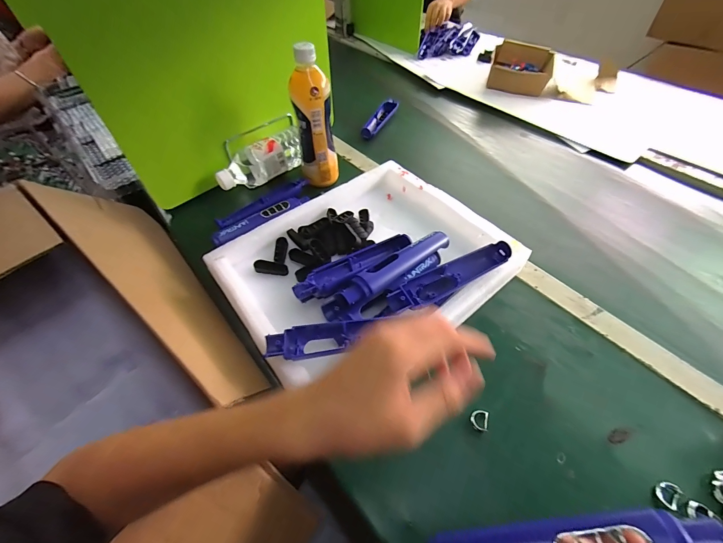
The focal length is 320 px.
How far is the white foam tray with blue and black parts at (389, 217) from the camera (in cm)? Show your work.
Opposite edges: (273, 372), (527, 247)
Actual size ≈ 39.3 cm
Size in the image = √((527 − 273)² + (372 − 247)²) = 283 px
Depth = focal length × actual size ÷ size in the image = 320 × 39.3 ÷ 283 = 44.4 cm
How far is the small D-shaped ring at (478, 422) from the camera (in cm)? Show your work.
Opposite edges: (480, 409), (480, 432)
Actual size ≈ 2.4 cm
Size in the image = 432 − 409 = 23 px
Depth = focal length × actual size ÷ size in the image = 320 × 2.4 ÷ 23 = 33.4 cm
